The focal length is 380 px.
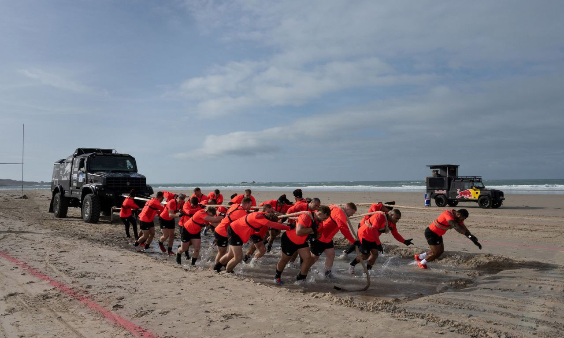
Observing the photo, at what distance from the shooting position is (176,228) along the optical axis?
14562mm

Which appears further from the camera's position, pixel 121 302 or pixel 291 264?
pixel 291 264

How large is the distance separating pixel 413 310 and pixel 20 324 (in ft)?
16.0

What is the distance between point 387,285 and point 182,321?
3.82 meters

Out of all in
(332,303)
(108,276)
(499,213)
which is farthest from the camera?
(499,213)

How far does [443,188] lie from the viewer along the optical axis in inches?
848

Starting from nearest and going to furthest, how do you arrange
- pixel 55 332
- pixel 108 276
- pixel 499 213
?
1. pixel 55 332
2. pixel 108 276
3. pixel 499 213

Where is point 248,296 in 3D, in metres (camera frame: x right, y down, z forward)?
(-0.48, 1.83, 5.40)

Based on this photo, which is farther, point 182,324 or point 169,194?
point 169,194

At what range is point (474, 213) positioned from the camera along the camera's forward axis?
1761 centimetres

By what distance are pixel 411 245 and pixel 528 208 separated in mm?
13784

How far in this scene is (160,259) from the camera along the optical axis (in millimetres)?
8469

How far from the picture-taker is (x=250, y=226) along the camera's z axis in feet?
22.3

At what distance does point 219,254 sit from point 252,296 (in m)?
2.37

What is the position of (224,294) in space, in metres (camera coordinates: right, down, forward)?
(-0.85, 1.84, 5.51)

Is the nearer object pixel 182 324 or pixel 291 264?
pixel 182 324

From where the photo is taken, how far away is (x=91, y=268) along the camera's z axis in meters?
7.07

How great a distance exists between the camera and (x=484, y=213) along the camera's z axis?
57.0 feet

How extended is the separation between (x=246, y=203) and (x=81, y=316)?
3.29 meters

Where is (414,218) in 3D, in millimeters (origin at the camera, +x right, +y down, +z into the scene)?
(5489, 2055, 15641)

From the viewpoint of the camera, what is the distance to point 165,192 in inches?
488

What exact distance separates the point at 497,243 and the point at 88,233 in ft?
39.4

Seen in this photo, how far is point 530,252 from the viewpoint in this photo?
8.80 m
